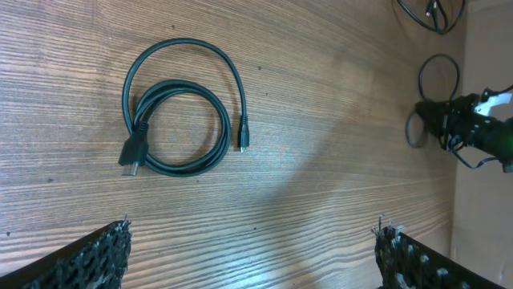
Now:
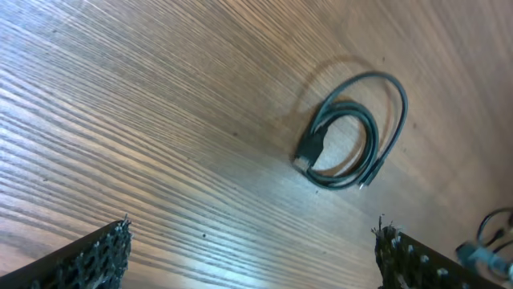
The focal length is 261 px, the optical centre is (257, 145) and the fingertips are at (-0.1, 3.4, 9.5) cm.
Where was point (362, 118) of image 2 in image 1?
[189, 90]
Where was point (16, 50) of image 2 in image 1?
out of view
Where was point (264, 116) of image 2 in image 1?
[72, 145]
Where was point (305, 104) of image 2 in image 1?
[114, 110]
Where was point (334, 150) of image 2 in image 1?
[184, 134]
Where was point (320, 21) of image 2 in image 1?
[65, 26]
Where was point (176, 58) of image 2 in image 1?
out of view
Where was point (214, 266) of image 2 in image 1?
out of view
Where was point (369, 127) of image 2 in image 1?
[204, 94]
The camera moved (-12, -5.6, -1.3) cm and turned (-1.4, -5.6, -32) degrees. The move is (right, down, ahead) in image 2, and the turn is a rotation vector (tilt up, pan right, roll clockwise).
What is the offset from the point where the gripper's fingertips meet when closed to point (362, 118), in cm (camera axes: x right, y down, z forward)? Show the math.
In image 1: (189, 90)
Lens distortion: small
Corrected for the turn = (189, 90) rotated by (1.4, 5.6, 32) degrees = (255, 64)
Parallax in x = 255 − 362 = -107 px
Pixels from centre = 255 − 257 = -2 px
Depth = (focal length × move right − pixels from centre × move ahead) ÷ parallax = (261 × (-12) − (-2) × (-1.3)) ÷ (-107) = (-3132 − 2.6) ÷ (-107) = -3134.6 ÷ (-107) = 29.3 cm
Right of the camera = (x − centre x) × depth ÷ focal length = (362 − 257) × 29.3 ÷ 261 = 11.8 cm
Down from the camera = (y − centre y) × depth ÷ focal length = (118 − 145) × 29.3 ÷ 261 = -3.0 cm
From the fingertips = (right, down, depth) − fingertips = (11.8, -3.0, 29.3) − (-0.1, 3.4, 9.5) = (11.9, -6.4, 19.8) cm
Is that point where the fingertips would close? no
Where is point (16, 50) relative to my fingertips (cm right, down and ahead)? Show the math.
In image 1: out of view, so can't triangulate
Depth by eye ≈ 16.4 cm
Right of the camera ≈ -15.3 cm
Down from the camera ≈ -6.1 cm
From the fingertips = (right, down, depth) − fingertips = (-15.3, -6.1, 16.4) − (-0.1, 3.4, 9.5) = (-15.2, -9.5, 6.9) cm
Is that point where the fingertips would close? no
